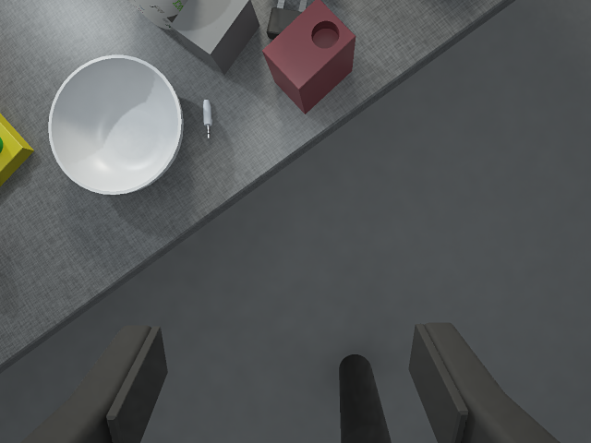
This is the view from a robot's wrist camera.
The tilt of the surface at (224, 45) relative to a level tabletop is 90 deg.
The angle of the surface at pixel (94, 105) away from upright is 50 deg.
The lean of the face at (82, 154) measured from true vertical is 42 deg.
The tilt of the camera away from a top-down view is 6 deg.
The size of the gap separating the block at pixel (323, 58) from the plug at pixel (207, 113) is 69 mm.
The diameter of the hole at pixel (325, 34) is 23 mm.
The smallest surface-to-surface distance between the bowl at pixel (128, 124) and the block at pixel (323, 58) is 89 mm.
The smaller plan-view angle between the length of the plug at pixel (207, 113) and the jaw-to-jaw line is 86 deg.
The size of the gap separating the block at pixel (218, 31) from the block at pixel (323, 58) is 47 mm.
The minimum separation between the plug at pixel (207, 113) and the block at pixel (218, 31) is 31 mm.
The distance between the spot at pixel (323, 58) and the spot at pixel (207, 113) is 136 mm.
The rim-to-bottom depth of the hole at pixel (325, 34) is 12 mm.
